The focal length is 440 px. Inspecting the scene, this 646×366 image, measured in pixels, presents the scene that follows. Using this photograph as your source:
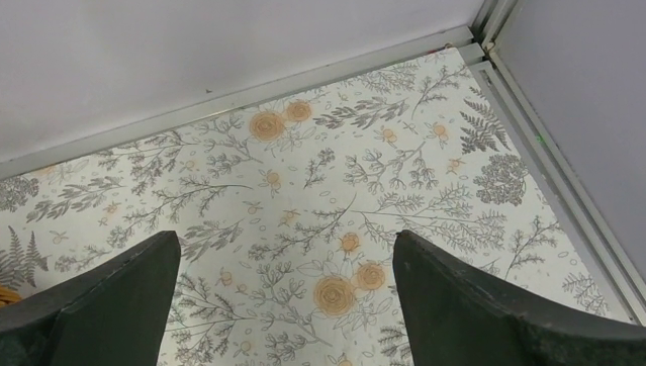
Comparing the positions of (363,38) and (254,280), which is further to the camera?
(363,38)

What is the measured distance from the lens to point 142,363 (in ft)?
0.363

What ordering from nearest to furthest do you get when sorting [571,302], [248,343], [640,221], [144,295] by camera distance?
[144,295] < [248,343] < [571,302] < [640,221]

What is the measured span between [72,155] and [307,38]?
0.989 ft

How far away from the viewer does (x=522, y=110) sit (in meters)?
0.564

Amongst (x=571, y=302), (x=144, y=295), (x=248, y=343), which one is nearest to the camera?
(x=144, y=295)

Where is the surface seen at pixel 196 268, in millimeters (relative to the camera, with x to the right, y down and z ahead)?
(-128, 86, 431)

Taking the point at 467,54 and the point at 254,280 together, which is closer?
the point at 254,280

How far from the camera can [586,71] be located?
477 millimetres

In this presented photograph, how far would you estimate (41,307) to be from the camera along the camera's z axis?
0.256ft

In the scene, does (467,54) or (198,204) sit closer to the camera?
(198,204)

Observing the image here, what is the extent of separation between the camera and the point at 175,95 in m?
0.496

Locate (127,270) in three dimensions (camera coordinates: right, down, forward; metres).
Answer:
(-0.047, 0.021, 0.102)

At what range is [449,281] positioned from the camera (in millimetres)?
101

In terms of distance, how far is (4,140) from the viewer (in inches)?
17.69

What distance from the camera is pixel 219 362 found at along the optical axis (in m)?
0.398

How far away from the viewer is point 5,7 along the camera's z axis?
0.321 metres

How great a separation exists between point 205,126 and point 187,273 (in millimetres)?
169

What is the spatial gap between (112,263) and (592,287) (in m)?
0.464

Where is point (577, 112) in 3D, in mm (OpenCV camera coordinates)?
(280, -78, 506)

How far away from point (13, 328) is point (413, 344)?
0.332 ft

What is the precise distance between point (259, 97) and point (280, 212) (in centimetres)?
14.8

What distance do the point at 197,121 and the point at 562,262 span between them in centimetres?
41.3
